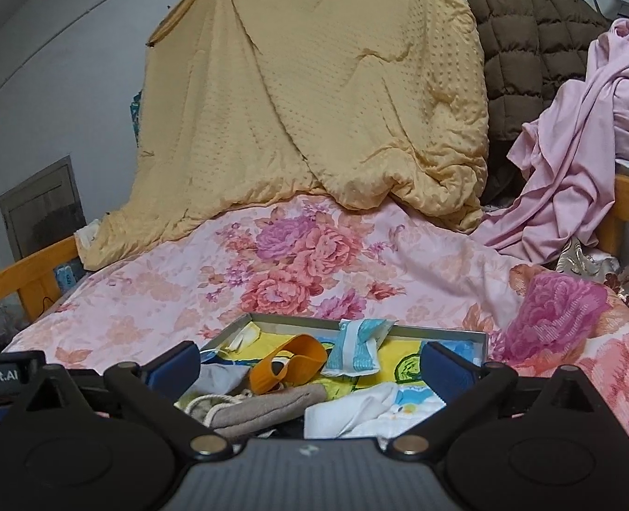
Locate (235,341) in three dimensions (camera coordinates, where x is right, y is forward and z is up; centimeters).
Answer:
(-11.6, 48.5, -12.6)

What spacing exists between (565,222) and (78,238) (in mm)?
1029

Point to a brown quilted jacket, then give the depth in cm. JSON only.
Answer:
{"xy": [530, 45], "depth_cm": 49.2}

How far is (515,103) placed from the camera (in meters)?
0.537

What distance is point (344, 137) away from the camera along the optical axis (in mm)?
813

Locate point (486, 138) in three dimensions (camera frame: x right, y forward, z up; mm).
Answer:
(343, 602, 234)

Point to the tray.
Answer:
(441, 334)

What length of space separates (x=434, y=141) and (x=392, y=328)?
42.8 centimetres

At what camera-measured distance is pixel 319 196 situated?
0.767m

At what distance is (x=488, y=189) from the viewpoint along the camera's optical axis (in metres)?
0.679

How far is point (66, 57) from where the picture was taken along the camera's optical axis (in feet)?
3.901

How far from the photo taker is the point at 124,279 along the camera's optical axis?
0.636 meters

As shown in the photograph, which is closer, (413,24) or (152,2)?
(413,24)

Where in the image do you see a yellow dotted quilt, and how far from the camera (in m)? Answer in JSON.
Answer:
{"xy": [307, 101], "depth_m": 0.890}

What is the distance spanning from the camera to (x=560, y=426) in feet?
0.166

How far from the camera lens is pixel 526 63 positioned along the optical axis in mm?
503

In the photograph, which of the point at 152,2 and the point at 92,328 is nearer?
the point at 92,328

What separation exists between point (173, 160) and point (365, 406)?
102.9cm

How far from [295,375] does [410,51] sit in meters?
0.867

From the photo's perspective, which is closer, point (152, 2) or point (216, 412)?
point (216, 412)
